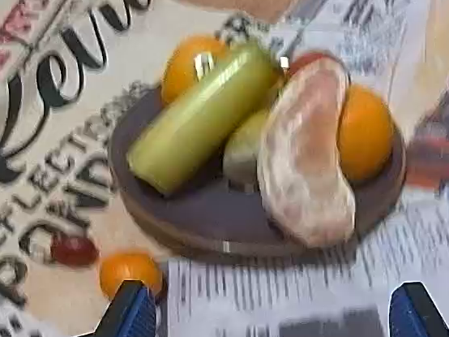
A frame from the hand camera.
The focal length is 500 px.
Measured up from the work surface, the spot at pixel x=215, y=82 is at 5.6 cm.
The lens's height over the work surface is 23.3 cm.
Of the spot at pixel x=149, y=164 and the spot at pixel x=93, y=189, the spot at pixel x=149, y=164 is higher.
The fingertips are 11.3 cm off the work surface.
